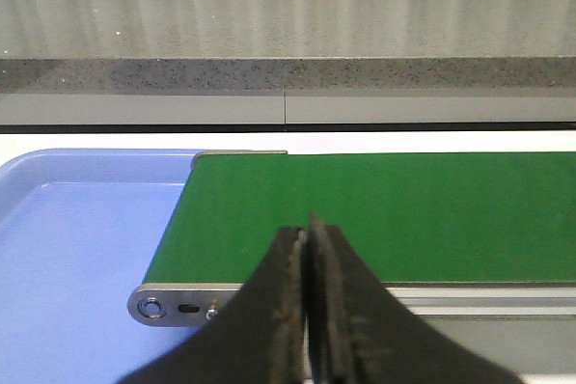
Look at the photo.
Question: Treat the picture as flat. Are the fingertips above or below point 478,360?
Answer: The fingertips appear above point 478,360 in the picture.

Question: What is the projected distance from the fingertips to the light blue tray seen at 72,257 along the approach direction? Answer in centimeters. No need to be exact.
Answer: Around 23cm forward.

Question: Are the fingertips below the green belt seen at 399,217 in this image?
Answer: Yes.

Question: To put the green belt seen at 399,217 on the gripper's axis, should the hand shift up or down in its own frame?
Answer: You'd move down.

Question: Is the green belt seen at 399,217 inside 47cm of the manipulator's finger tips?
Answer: yes

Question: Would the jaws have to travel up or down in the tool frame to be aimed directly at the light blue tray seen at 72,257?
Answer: You'd move down.

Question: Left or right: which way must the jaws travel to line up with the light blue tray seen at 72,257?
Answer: Left!

